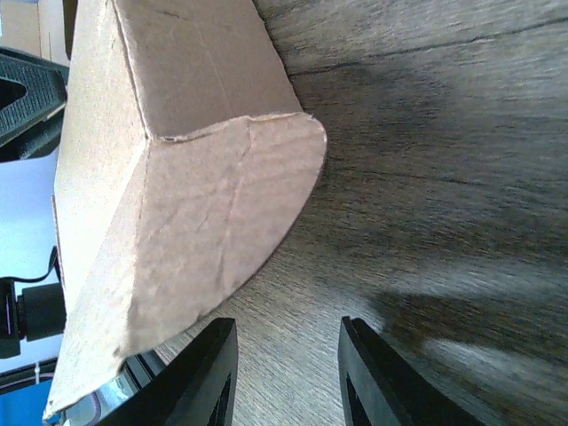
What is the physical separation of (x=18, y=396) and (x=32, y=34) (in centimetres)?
73.3

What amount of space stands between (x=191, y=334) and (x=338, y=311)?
123mm

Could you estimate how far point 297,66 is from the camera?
11.7 centimetres

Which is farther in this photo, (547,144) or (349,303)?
(349,303)

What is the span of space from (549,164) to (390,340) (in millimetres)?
58

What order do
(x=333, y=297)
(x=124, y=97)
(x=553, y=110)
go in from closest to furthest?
1. (x=553, y=110)
2. (x=124, y=97)
3. (x=333, y=297)

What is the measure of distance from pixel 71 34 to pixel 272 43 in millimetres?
219

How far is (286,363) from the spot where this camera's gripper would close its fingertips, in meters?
0.04

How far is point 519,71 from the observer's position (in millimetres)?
68

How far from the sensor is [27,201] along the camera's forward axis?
25.24 inches

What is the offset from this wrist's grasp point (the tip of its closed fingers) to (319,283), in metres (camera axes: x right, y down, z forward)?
(0.011, -0.011, 0.021)

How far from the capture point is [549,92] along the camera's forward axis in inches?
2.53

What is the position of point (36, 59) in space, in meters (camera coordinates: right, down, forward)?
(-0.144, -0.090, 0.202)

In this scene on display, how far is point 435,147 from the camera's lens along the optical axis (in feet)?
0.27

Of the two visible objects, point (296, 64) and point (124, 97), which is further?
point (296, 64)

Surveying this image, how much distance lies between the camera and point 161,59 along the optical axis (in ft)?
0.29

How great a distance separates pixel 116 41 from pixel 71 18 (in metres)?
0.23

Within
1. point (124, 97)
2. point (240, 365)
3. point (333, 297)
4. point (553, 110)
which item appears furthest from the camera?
point (240, 365)

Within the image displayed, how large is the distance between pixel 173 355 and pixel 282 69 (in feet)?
0.64

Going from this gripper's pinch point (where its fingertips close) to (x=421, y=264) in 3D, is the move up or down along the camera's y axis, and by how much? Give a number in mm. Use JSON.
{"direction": "up", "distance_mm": 21}

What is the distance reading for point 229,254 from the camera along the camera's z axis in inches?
2.52

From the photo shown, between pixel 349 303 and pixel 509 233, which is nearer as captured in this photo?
pixel 509 233

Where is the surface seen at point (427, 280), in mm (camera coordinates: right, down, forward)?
(36, 17, 86)

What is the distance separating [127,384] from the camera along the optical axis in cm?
31.0

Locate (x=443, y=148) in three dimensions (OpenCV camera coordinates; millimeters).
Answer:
(38, -15, 81)

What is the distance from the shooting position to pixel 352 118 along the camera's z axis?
101mm

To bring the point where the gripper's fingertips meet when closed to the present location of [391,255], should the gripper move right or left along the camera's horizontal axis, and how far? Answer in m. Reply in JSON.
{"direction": "right", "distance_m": 0.028}
